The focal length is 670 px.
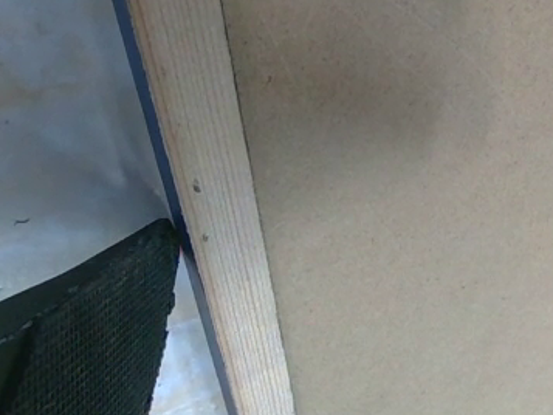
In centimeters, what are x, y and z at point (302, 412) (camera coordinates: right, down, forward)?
(0.9, 6.2, 20.9)

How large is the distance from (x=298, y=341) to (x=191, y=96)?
84 mm

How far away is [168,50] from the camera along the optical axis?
12.5 centimetres

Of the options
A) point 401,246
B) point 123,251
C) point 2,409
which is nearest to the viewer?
point 2,409

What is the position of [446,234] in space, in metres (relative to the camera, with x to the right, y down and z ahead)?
(0.049, 0.008, 0.190)

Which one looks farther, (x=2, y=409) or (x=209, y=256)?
(x=209, y=256)

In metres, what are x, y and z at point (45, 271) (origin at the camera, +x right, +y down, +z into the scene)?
(-0.048, 0.013, 0.152)

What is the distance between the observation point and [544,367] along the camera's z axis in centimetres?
25.8

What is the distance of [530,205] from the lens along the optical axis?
0.198 meters

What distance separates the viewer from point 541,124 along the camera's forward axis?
0.180m

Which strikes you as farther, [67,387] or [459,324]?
[459,324]

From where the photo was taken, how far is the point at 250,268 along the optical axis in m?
0.163

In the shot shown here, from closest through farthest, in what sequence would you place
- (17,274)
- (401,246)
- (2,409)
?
(2,409)
(17,274)
(401,246)

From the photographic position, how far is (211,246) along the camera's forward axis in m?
0.155

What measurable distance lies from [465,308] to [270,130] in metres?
0.105

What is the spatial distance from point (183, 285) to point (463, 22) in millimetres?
92

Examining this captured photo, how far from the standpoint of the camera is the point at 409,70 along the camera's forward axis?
15.2 cm

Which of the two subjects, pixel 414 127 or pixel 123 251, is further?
pixel 414 127

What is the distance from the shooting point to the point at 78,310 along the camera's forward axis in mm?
105

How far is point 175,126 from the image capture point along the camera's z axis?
134mm

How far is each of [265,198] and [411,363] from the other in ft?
0.307

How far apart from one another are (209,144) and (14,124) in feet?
0.118

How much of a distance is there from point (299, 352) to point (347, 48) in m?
0.090
